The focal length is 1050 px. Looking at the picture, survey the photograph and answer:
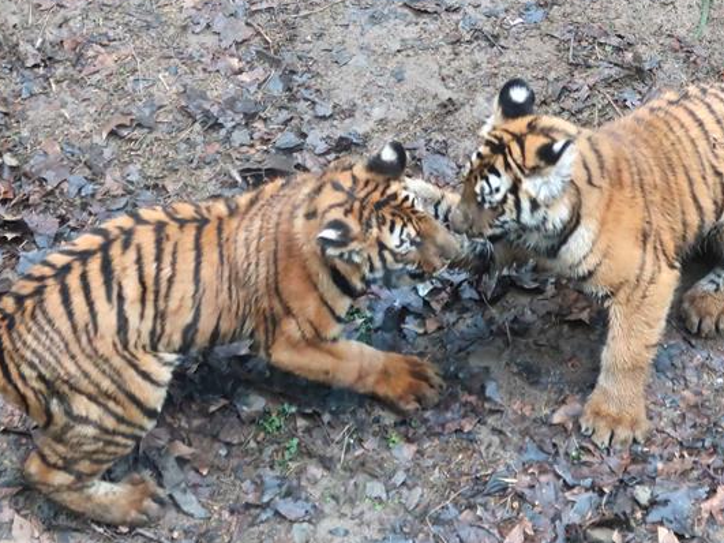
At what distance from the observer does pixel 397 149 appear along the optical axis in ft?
17.0

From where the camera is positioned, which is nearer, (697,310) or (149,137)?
(697,310)

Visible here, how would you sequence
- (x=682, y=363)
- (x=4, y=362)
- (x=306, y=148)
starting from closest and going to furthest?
(x=4, y=362) → (x=682, y=363) → (x=306, y=148)

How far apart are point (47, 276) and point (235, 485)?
1430 mm

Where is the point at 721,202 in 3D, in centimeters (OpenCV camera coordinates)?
(194, -37, 558)

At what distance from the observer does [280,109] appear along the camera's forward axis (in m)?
6.97

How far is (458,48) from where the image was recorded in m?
7.21

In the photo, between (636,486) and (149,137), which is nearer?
(636,486)

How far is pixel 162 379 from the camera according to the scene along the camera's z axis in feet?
16.7

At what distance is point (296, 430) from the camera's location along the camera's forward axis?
5.58 meters

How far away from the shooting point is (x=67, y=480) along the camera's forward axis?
5105mm

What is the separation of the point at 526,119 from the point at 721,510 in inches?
83.8

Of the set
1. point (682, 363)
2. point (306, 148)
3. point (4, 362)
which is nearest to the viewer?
point (4, 362)

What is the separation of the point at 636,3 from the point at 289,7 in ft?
8.11

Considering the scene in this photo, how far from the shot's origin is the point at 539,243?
5287 mm

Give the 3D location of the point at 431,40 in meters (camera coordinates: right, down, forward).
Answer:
(0.48, -1.60, 7.26)

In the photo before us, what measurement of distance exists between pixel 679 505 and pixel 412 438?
1378mm

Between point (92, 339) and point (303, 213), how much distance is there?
3.82ft

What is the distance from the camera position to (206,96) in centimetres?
705

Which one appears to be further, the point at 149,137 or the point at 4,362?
the point at 149,137

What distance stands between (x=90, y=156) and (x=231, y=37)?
4.35 ft

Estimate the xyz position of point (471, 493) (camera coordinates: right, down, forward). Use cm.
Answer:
(55, 111, 526)

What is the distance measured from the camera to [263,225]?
5282mm
